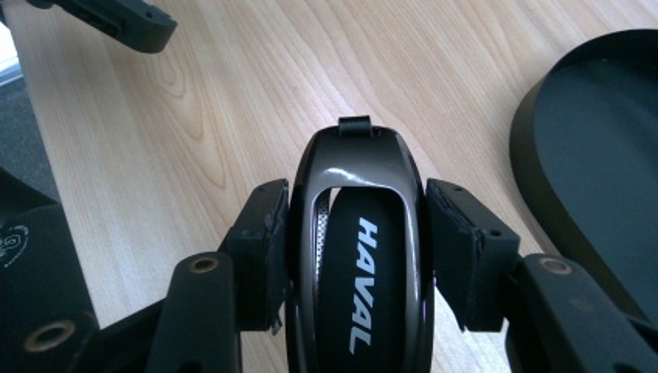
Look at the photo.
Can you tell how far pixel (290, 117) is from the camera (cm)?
23.4 centimeters
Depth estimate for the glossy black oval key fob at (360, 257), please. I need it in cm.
8.5 centimeters
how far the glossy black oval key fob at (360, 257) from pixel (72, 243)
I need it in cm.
22.8 centimeters
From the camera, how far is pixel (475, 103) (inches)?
9.2 inches
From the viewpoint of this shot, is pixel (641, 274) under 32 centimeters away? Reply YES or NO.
YES
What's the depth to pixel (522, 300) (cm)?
6.2 centimeters
